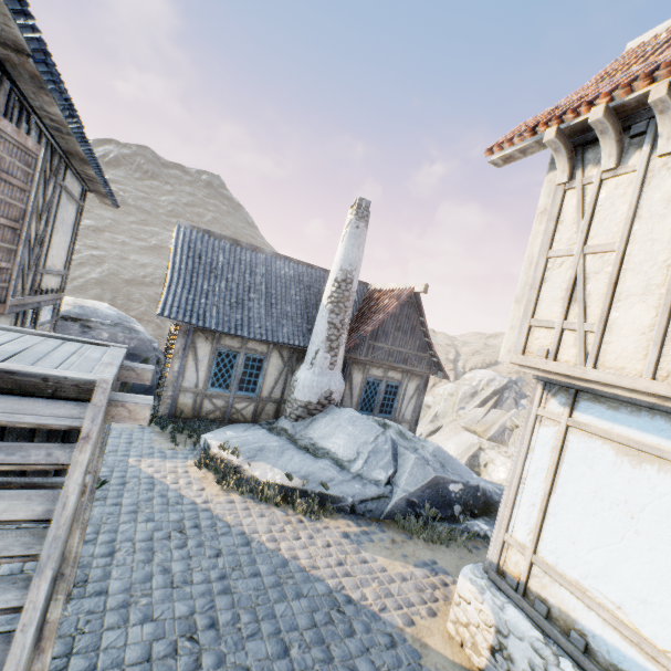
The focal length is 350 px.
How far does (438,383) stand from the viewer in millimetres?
48600

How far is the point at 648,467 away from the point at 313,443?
751 centimetres

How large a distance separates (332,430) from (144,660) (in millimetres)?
6626

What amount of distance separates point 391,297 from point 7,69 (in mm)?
10744

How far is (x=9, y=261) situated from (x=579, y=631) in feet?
26.3

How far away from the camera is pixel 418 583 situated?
605 centimetres

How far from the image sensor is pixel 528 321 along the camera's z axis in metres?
4.59

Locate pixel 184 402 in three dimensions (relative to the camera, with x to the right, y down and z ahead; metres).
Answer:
(-4.53, 2.02, 10.56)

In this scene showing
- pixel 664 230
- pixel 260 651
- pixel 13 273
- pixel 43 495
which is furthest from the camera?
pixel 13 273

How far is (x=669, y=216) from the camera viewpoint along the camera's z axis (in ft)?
11.4

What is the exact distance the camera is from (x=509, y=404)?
36.7 m

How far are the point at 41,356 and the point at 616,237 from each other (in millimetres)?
5869

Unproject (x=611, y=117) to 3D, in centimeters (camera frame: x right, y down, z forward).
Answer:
(302, -238, 388)

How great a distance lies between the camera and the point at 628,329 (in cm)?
358

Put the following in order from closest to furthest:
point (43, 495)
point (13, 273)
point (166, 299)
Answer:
point (43, 495) < point (13, 273) < point (166, 299)

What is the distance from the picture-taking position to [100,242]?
52620 mm

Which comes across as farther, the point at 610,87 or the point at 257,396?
the point at 257,396

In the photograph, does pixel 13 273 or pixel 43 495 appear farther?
pixel 13 273

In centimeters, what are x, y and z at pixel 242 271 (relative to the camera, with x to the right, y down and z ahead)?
(-316, -217, 1203)

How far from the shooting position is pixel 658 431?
3.65 metres

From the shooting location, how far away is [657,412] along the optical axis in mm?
3695

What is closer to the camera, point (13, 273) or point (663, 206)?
point (663, 206)

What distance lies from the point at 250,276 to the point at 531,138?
30.1ft
